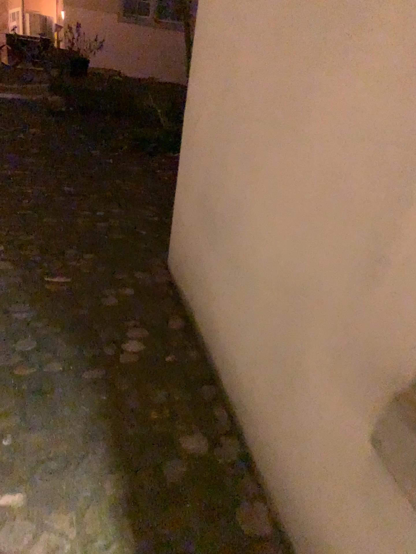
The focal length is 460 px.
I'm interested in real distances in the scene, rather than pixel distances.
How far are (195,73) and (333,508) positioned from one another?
175 cm

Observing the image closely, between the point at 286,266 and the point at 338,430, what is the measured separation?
0.44 metres

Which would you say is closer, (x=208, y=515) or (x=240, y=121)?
(x=208, y=515)

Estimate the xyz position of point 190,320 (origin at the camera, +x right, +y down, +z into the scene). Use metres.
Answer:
(-0.08, 0.23, 2.17)

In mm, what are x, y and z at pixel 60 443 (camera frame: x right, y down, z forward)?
(-466, 550, 1460)

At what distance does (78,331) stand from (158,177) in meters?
2.48

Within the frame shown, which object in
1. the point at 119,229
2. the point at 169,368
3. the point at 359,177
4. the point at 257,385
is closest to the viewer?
the point at 359,177

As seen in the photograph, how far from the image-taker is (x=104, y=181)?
151 inches

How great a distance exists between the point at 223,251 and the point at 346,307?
770 millimetres

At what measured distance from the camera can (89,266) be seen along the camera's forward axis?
250cm

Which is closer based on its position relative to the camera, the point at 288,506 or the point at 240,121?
the point at 288,506

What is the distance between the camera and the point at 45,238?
274 cm

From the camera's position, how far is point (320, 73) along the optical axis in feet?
3.50

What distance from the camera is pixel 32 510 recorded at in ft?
4.13

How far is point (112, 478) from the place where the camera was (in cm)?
138

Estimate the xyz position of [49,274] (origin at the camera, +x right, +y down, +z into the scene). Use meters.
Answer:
(-0.81, 0.02, 2.36)

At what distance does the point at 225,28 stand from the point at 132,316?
4.13 feet

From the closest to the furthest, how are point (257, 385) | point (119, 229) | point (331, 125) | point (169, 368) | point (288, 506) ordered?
point (331, 125), point (288, 506), point (257, 385), point (169, 368), point (119, 229)

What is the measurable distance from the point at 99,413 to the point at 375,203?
3.84 ft

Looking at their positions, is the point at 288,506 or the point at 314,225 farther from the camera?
the point at 288,506

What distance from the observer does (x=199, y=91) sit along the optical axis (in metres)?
1.98

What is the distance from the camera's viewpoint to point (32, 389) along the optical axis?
1.65m

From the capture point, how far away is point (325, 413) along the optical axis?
3.51ft
